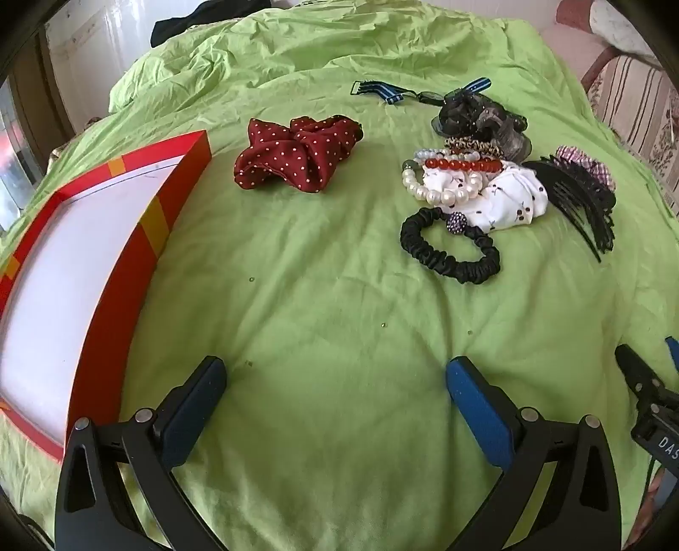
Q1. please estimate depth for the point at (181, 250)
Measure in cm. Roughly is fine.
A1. 14 centimeters

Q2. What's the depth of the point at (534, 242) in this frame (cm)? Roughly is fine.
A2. 13 centimeters

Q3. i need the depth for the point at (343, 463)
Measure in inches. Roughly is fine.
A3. 3 inches

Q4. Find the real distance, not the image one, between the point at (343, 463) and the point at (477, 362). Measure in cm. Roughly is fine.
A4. 7 centimeters

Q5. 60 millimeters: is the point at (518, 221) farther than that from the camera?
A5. yes

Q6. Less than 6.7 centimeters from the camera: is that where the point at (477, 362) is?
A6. no

